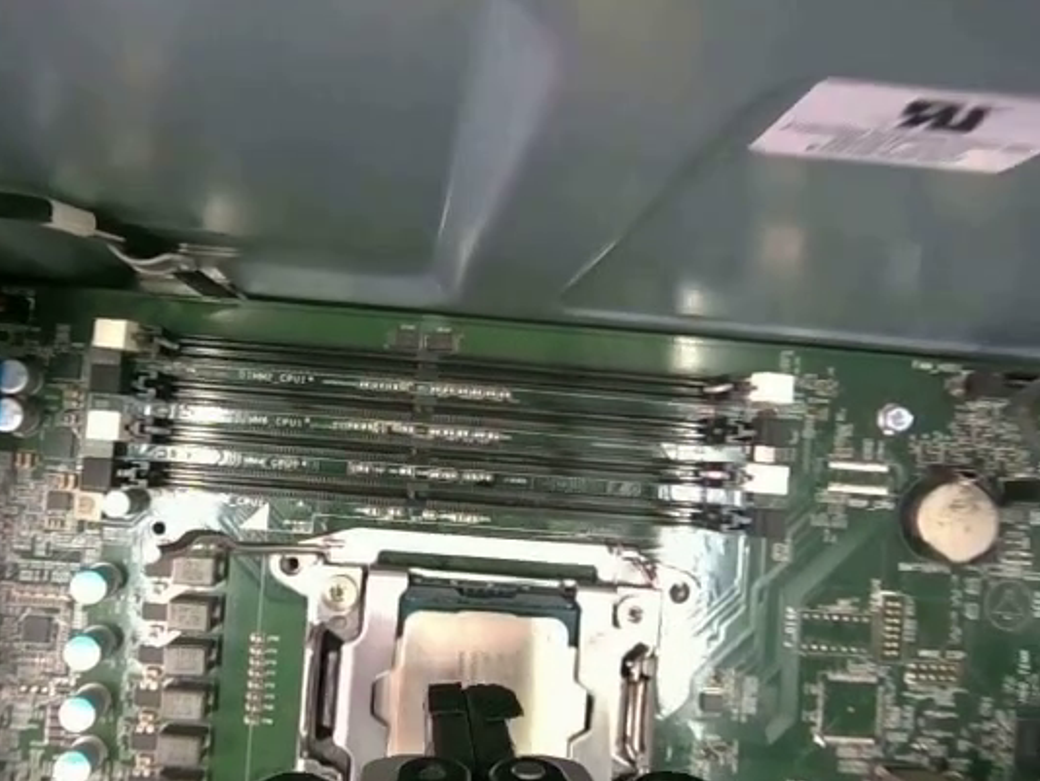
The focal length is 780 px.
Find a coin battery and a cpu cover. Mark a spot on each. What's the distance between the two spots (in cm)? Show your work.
Coin battery: at (947, 519), depth: about 18.5 cm
Cpu cover: at (345, 659), depth: about 17.8 cm
Offset in the image plane: about 14.8 cm
Depth offset = 18.5 - 17.8 = 0.7 cm
Total distance = sqrt(offset in the image plane^2 + depth offset^2) = sqrt(14.8^2 + 0.7^2) = 14.8 cm
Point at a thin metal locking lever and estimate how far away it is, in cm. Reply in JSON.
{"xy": [641, 672], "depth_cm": 18.0}
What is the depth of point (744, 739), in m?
0.187
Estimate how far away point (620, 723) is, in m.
0.180
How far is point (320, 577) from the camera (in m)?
0.181
